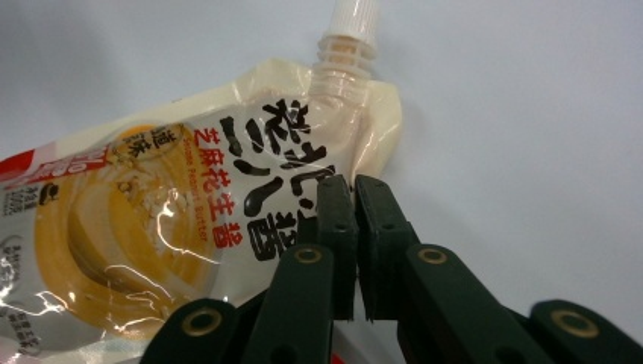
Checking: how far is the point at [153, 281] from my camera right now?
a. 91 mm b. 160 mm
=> a
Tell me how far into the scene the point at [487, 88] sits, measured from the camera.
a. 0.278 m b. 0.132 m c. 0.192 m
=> b
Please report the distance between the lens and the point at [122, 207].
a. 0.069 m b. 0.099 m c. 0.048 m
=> b
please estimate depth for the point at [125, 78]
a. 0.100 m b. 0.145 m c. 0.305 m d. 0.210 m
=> b
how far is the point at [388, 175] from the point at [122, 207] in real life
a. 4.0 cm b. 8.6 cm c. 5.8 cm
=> b
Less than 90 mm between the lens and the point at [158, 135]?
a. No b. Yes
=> a
